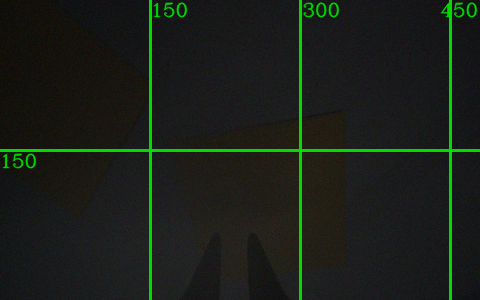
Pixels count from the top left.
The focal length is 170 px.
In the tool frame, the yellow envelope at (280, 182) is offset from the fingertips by 3 centimetres right, 2 centimetres up and 3 centimetres forward.
